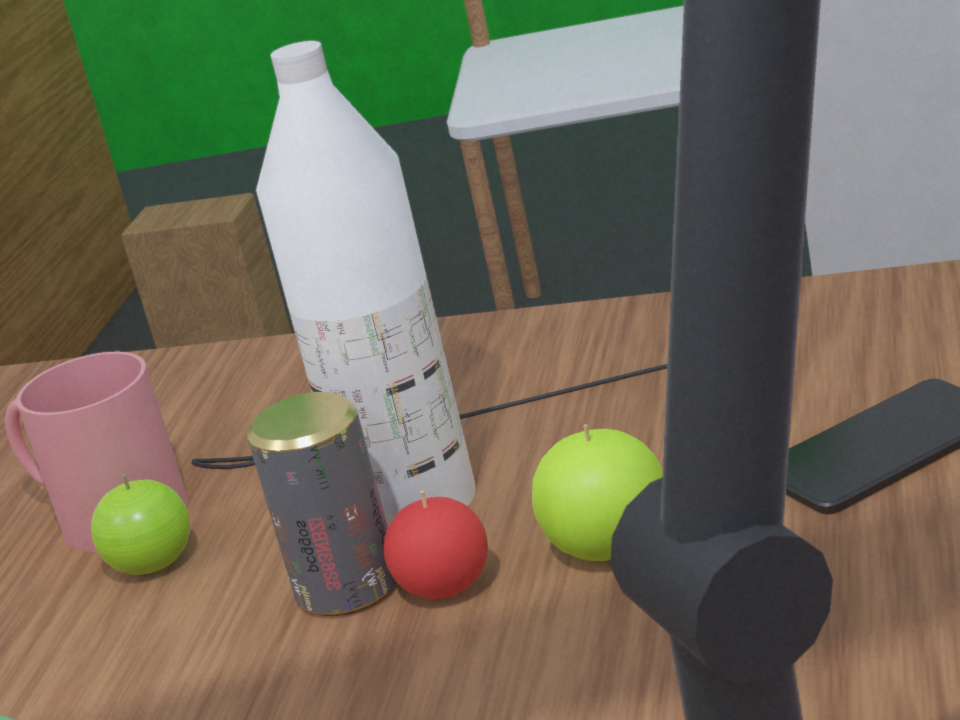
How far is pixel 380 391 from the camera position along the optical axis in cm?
110.6

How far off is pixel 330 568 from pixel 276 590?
2.93 inches

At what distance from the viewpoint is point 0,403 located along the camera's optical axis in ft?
4.827

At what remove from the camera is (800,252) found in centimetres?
68.5

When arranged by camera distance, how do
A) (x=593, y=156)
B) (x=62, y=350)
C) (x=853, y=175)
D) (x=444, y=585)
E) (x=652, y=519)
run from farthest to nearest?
1. (x=593, y=156)
2. (x=62, y=350)
3. (x=853, y=175)
4. (x=444, y=585)
5. (x=652, y=519)

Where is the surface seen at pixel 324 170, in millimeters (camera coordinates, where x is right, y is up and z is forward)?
(-91, 111, 1052)

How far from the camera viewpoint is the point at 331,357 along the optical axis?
1.100m

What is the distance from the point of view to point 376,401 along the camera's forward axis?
110.9 centimetres

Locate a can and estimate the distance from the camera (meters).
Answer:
(322, 502), 1.043 meters

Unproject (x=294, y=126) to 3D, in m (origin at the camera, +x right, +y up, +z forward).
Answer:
(-0.109, 0.137, 1.056)

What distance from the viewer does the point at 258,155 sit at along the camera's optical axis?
4223mm

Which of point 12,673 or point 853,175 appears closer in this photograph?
point 12,673

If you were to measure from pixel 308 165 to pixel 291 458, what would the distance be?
17.1 centimetres

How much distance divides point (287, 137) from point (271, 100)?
3224 millimetres

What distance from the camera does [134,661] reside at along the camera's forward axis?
1.082 metres

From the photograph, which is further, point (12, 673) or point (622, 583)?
point (12, 673)

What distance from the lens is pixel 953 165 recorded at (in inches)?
93.69

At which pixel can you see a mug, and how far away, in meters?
(91, 436), 1.175 meters

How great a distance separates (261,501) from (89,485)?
11.7cm
